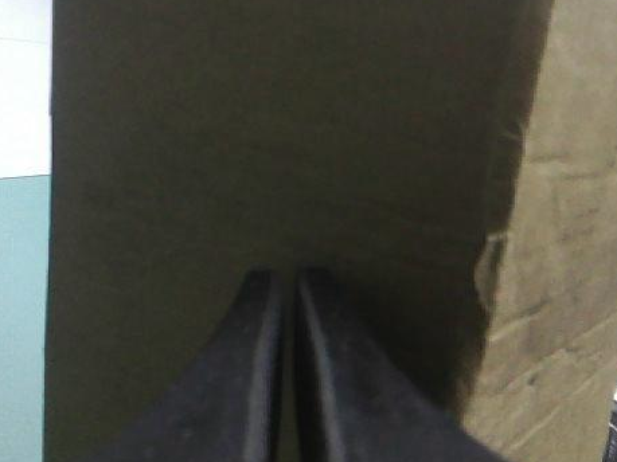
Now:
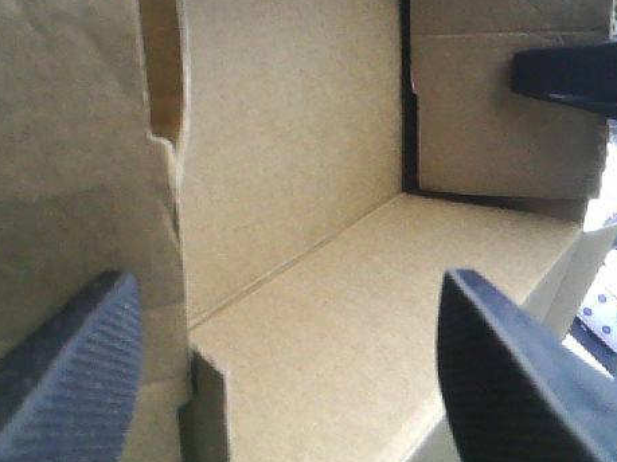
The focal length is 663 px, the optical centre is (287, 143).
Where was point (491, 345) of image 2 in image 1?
on the gripper
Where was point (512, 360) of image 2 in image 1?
on the gripper
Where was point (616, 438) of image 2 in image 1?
on the gripper
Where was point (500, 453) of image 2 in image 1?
on the gripper
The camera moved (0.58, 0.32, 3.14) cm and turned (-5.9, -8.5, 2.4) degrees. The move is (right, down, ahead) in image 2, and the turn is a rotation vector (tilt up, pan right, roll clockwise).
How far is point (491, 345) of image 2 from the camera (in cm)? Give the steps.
In image 1: it moves with the camera, so can't triangulate
Depth ≈ 9.4 cm
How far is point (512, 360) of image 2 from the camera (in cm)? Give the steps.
In image 1: it moves with the camera, so can't triangulate
Depth ≈ 8.7 cm
